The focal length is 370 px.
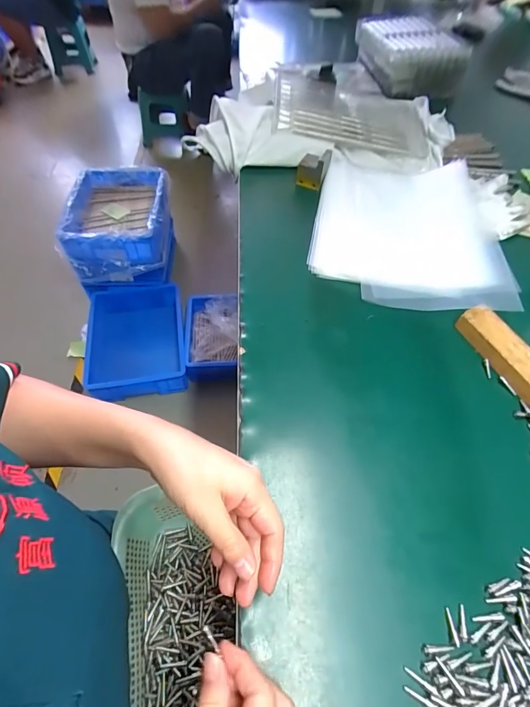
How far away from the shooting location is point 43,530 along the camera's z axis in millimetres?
197

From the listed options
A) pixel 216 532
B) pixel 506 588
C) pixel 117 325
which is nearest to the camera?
pixel 216 532

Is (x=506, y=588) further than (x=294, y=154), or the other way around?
(x=294, y=154)

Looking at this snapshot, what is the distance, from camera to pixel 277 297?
1.570 ft

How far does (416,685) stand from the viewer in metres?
0.268

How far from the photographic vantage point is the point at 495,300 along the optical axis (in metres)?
0.460

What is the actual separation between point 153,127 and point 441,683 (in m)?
2.183

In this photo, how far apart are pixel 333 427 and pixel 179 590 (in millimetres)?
237

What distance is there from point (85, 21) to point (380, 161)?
194.5 cm

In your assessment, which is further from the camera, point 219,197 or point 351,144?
point 219,197

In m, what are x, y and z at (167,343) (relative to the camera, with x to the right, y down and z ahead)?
(-0.378, -0.040, 1.458)

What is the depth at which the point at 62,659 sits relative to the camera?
0.566 ft

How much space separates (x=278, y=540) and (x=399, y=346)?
0.273 metres

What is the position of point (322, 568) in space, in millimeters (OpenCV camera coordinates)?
(47, 178, 311)

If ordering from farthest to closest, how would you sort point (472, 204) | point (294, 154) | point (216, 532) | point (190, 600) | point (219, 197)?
point (219, 197) → point (294, 154) → point (472, 204) → point (190, 600) → point (216, 532)

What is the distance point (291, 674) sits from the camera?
0.270m

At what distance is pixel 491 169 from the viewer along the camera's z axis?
26.11 inches

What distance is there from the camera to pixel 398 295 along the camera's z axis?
486mm

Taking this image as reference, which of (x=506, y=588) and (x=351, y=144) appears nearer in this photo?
(x=506, y=588)

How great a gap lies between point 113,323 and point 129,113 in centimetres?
121.1

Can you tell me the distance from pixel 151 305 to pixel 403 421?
114.3 cm

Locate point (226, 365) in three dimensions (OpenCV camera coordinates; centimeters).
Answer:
(-12.1, 3.7, 118.1)

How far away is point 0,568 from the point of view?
0.172m
